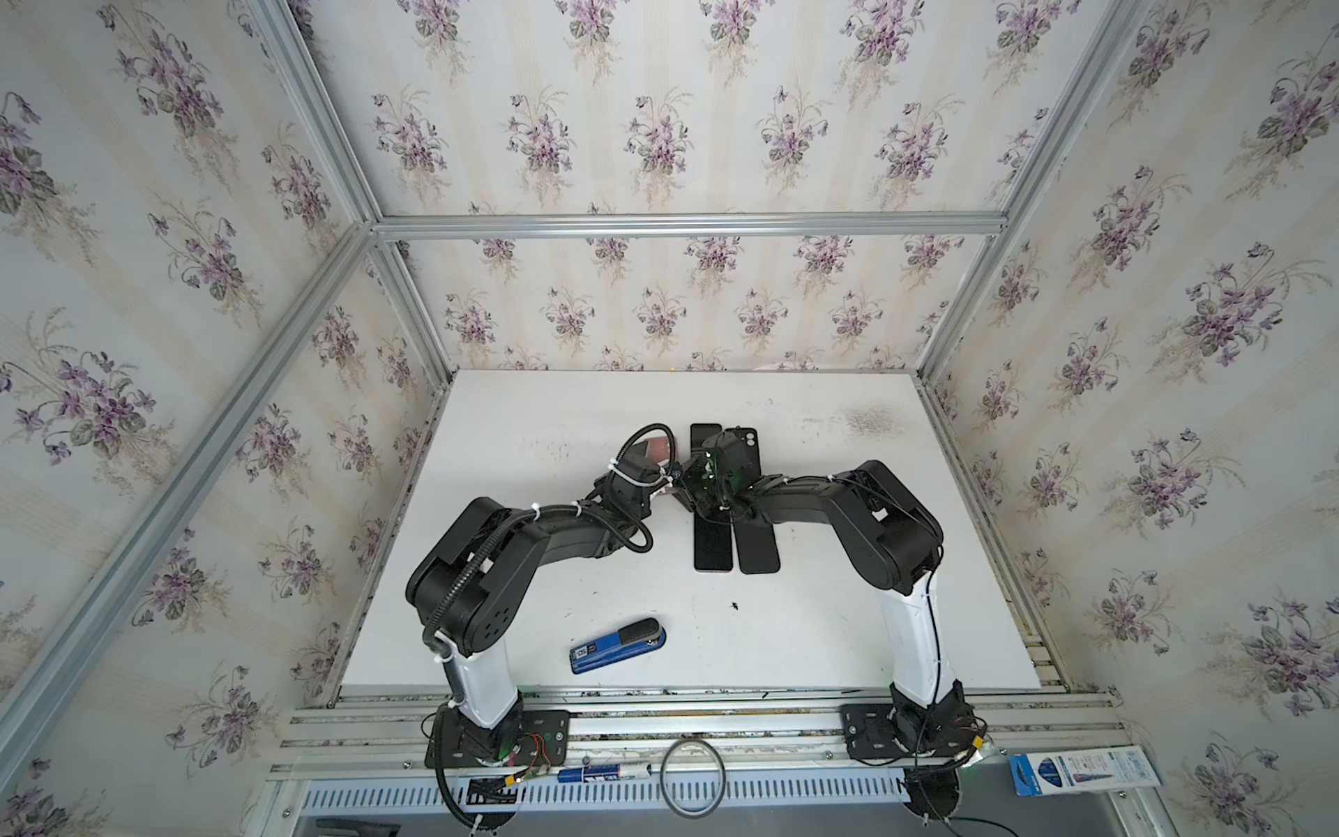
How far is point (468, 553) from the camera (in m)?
0.537
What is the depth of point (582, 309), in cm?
117.4
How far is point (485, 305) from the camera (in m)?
1.158
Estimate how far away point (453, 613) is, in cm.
47.4
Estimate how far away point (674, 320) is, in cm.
120.0
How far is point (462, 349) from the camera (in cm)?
122.6
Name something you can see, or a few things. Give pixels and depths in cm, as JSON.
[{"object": "aluminium mounting rail", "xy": [756, 728], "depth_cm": 75.8}, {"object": "blue black stapler", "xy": [646, 633], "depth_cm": 79.3}]
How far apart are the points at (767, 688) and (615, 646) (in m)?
0.251
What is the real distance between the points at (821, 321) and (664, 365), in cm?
39.0
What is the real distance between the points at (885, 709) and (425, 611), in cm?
66.9
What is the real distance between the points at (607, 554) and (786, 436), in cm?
55.2
